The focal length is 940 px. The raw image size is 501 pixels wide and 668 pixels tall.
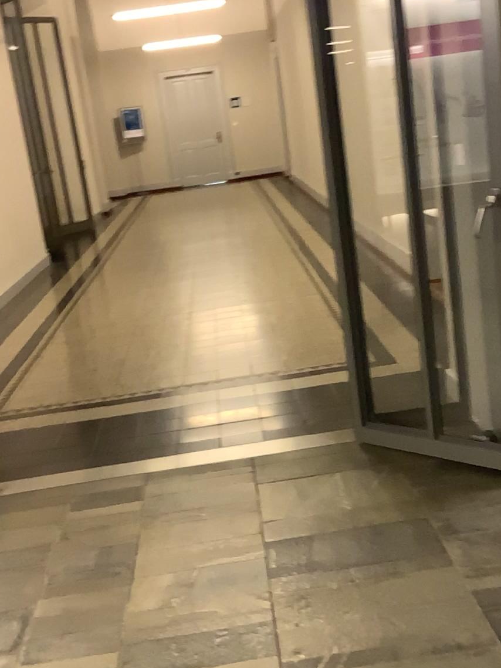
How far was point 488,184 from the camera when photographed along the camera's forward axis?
11.5ft

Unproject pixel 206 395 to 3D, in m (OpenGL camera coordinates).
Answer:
(-0.23, -0.32, -4.89)

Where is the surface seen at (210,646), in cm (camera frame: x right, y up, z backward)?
(-11, -88, -267)

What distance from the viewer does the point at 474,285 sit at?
343 cm

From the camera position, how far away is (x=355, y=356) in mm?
3987

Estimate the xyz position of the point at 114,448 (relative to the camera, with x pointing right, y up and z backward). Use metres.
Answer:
(-0.63, -0.53, -4.40)

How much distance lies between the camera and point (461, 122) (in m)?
3.74

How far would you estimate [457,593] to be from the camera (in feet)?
9.05

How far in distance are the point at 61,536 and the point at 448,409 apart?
159 centimetres

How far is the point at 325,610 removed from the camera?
2.77 m

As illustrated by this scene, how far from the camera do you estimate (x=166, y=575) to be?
3115 millimetres

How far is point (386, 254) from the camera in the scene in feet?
15.1

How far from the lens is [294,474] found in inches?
150
